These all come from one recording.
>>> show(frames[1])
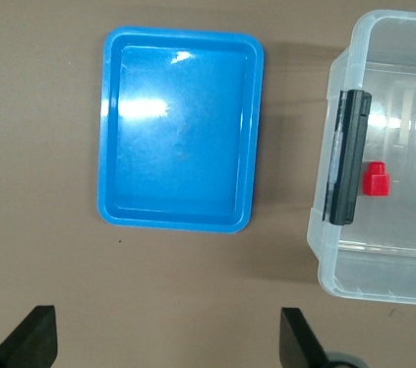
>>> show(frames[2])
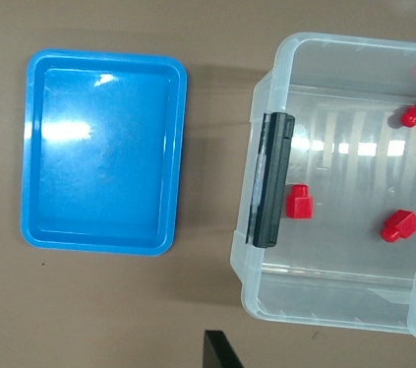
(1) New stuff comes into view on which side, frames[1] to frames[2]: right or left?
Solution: Right
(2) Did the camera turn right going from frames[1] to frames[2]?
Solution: Yes
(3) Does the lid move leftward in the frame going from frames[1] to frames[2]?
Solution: Yes
